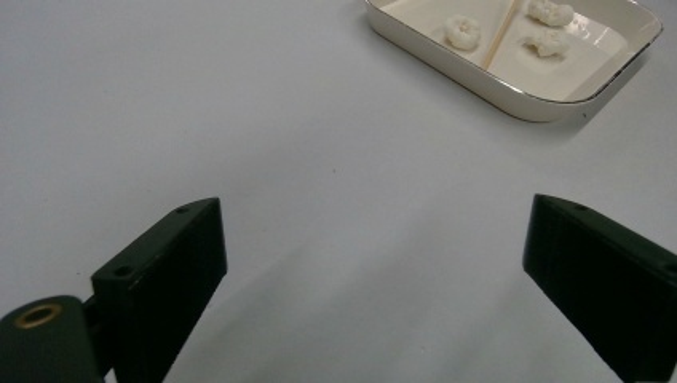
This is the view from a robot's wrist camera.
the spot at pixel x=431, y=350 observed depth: 0.113 m
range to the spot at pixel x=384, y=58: 0.207 m
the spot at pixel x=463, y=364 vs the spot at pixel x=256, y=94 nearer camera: the spot at pixel x=463, y=364
